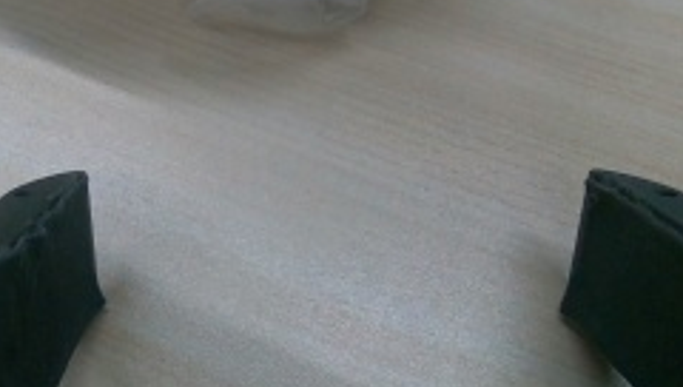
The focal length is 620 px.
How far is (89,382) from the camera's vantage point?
12.9 cm

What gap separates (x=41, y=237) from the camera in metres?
0.077

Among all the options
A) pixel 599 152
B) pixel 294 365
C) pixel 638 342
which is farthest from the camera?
pixel 599 152

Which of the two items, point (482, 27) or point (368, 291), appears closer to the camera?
point (368, 291)

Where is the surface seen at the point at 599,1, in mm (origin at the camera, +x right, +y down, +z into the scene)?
(74, -56, 186)

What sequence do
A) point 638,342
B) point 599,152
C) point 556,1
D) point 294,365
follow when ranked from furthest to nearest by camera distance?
point 556,1 > point 599,152 > point 294,365 > point 638,342

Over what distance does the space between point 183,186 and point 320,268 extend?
40 mm

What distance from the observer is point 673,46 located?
0.180 metres

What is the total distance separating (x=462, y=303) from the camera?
5.68 inches

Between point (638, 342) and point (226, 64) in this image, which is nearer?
point (638, 342)

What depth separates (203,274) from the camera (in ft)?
0.467

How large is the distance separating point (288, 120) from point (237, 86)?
0.059ft

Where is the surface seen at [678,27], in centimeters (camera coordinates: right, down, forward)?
(9.5, -4.7, 18.3)

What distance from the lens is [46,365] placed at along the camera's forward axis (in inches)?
3.20

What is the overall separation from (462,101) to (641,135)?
46 millimetres

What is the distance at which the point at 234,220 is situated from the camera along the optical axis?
0.149m

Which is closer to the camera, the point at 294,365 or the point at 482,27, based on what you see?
the point at 294,365

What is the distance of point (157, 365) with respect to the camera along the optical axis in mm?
132

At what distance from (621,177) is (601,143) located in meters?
0.069

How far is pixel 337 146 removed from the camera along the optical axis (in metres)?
0.160

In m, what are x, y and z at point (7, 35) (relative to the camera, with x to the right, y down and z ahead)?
(-0.097, -0.046, 0.169)

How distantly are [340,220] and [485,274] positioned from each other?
0.035 meters
